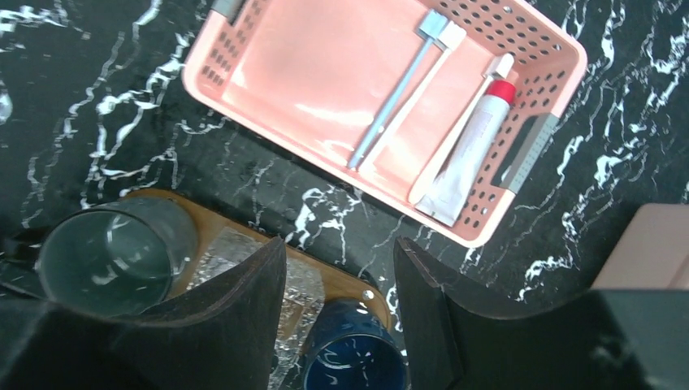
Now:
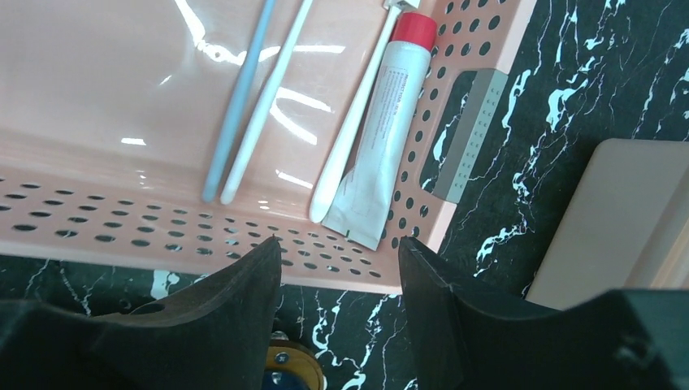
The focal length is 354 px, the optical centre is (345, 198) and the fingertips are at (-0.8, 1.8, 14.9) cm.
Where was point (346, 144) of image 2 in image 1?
[443, 155]
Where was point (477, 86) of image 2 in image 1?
[537, 123]
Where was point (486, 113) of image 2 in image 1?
[540, 140]
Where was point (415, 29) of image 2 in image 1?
[502, 89]
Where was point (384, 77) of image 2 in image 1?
[477, 114]
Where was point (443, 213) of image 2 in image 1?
[504, 198]
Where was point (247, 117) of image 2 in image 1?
[384, 127]
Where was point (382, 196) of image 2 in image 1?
[462, 190]
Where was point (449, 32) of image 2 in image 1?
[524, 95]
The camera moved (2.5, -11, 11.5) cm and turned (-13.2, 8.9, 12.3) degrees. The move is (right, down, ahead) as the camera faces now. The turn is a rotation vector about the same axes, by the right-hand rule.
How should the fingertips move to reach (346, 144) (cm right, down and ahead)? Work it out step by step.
Match in image 1: (443, 155)
Lens distortion: small
Corrected for the turn = (443, 155) rotated by (13.2, -8.9, -12.3) degrees = (370, 56)
Disparity in y = 56 - 144 = -88 px
Pixels from centre = 56 - 198 = -142 px
Depth = (focal length * move down - pixels from centre * move ahead) / disparity = (354 * (-11) - (-142) * 11.5) / (-88) = (-3894 - (-1633)) / (-88) = -2261 / (-88) = 25.7 cm
Right of the camera = (x - centre x) * depth / focal length = (346 - 345) * 25.7 / 354 = 0.1 cm
Down from the camera = (y - centre y) * depth / focal length = (144 - 198) * 25.7 / 354 = -3.9 cm
Offset = (right, down, depth) - fingertips = (0.1, -3.9, 25.7) - (-0.8, 1.8, 14.9) = (0.9, -5.7, 10.8) cm
Between the fingers? no
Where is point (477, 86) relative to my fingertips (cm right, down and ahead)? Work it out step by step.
Match in image 1: (537, 123)
Lens distortion: small
Corrected for the turn = (537, 123) rotated by (13.2, -8.9, -12.3) degrees = (456, 5)
Disparity in y = 5 - 86 = -81 px
Pixels from centre = 5 - 198 = -193 px
Depth = (focal length * move down - pixels from centre * move ahead) / disparity = (354 * (-11) - (-193) * 11.5) / (-81) = (-3894 - (-2219.5)) / (-81) = -1674.5 / (-81) = 20.7 cm
Right of the camera = (x - centre x) * depth / focal length = (477 - 345) * 20.7 / 354 = 7.7 cm
Down from the camera = (y - centre y) * depth / focal length = (86 - 198) * 20.7 / 354 = -6.5 cm
Offset = (right, down, depth) - fingertips = (7.7, -6.5, 20.7) - (-0.8, 1.8, 14.9) = (8.5, -8.3, 5.8) cm
Between the fingers? no
